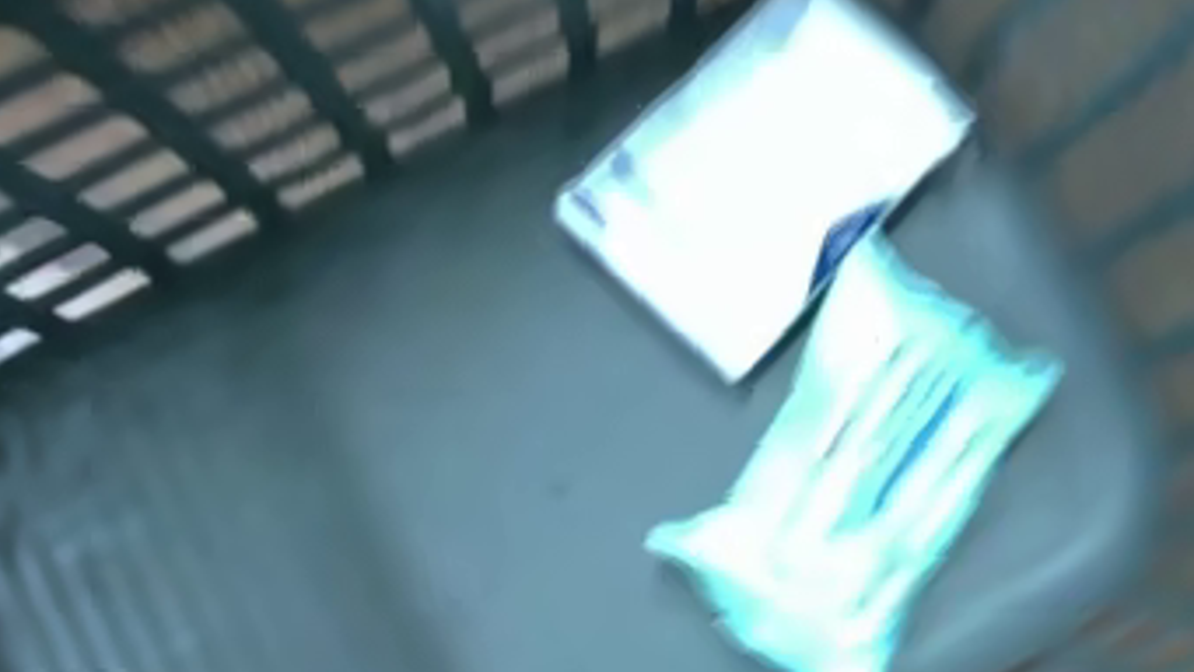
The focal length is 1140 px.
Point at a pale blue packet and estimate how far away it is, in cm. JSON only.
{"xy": [866, 474], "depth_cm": 33.8}
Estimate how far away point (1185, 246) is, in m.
0.308
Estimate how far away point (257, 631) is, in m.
0.347
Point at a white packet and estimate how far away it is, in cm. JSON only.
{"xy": [761, 162], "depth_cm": 35.3}
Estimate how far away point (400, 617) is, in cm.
35.0
